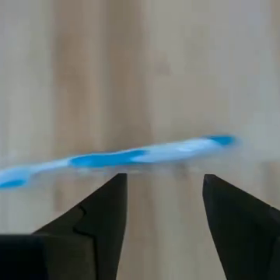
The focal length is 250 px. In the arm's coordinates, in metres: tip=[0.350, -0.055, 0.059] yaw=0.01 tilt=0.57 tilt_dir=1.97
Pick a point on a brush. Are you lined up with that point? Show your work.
Brush: at (118, 159)
Where the gripper would land: (181, 183)
Offset right in the picture ≈ -0.047 m
Offset up in the picture ≈ 0.017 m
Picture right, in the arm's axes = (cos(yaw), sin(yaw)) = (cos(0.01), sin(0.01)) = (1.000, 0.010)
Picture up, in the arm's axes = (-sin(yaw), cos(yaw)) = (-0.010, 1.000)
Move = offset right · picture right + offset up · picture up = -0.047 · (1.000, 0.010) + 0.017 · (-0.010, 1.000) = (-0.047, 0.017) m
Goal = tip + move = (0.350, -0.055) + (-0.047, 0.017) = (0.303, -0.038) m
Distance to move = √((-0.047)² + 0.017²) = 0.050 m
Lined up (within 0.02 m)? 0.050 ≥ 0.02, so no
